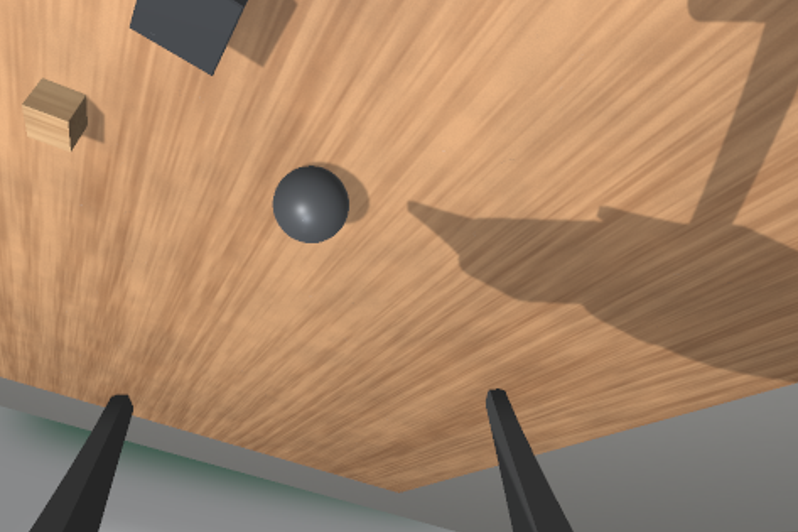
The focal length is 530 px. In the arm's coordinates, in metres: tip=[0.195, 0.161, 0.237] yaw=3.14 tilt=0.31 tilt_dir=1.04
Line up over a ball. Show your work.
Ball: at (311, 205)
Going straight down, the gripper lands at: (378, 34)
Offset right in the image ≈ -0.028 m
Offset up in the image ≈ -0.074 m
Image right, in the arm's axes = (cos(yaw), sin(yaw)) = (cos(3.14), sin(3.14)) = (-1.000, 0.002)
Image up, in the arm's axes = (-sin(yaw), cos(yaw)) = (-0.002, -1.000)
Move = offset right × image right + offset up × image up = -0.028 × (-1.000, 0.002) + (-0.074) × (-0.002, -1.000) = (0.028, 0.074) m
Goal = tip + move = (0.195, 0.161) + (0.028, 0.074) = (0.223, 0.235) m
Length of the move = √(0.028² + 0.074²) = 0.079 m
Lined up before moving (within 0.02 m)? 0.079 ≥ 0.02, so no
